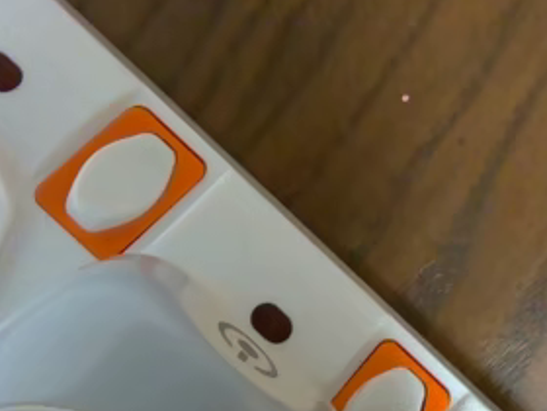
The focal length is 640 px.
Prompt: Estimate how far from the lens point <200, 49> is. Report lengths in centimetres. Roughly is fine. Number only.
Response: 12

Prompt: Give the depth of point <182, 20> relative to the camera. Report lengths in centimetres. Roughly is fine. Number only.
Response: 12

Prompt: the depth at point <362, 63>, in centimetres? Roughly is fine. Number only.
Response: 12

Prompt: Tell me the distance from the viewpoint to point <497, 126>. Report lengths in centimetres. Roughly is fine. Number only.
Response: 12

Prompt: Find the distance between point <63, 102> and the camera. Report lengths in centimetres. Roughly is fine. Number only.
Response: 10

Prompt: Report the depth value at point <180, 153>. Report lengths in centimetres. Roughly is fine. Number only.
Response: 11

